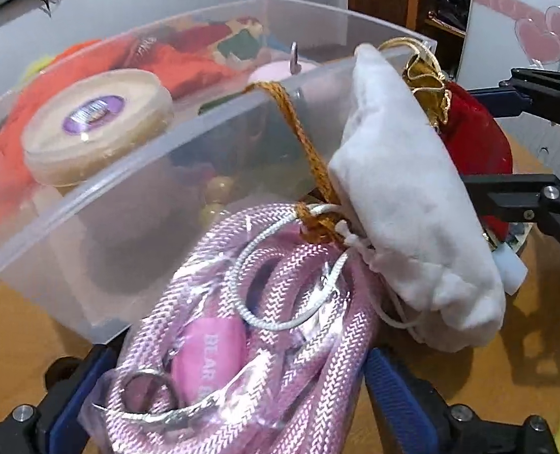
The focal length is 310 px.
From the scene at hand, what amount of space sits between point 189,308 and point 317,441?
0.059 meters

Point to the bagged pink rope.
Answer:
(238, 364)

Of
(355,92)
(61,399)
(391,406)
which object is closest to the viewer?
(61,399)

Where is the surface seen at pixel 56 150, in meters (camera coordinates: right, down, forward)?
(-0.081, -0.031, 0.091)

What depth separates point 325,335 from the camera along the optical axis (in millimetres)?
98

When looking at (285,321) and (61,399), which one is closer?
(61,399)

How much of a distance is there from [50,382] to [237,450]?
0.302 feet

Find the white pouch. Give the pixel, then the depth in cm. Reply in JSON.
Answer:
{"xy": [410, 197], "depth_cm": 7.7}

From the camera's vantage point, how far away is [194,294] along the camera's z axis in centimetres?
9.8

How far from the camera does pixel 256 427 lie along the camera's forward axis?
0.077 meters

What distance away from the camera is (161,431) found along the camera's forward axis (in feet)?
0.236

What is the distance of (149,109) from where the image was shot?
0.357 feet

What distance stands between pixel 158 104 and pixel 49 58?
5.479 feet

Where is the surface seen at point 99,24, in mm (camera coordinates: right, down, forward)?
(-873, -1095, 1164)

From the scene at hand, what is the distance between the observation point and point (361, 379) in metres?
0.104

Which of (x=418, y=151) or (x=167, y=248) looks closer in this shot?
(x=418, y=151)

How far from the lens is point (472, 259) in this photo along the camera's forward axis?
73 mm

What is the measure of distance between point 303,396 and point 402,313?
1.73 inches

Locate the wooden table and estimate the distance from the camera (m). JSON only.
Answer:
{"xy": [4, 339], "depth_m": 0.104}

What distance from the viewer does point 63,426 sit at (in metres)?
0.054

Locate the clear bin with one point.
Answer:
(50, 217)
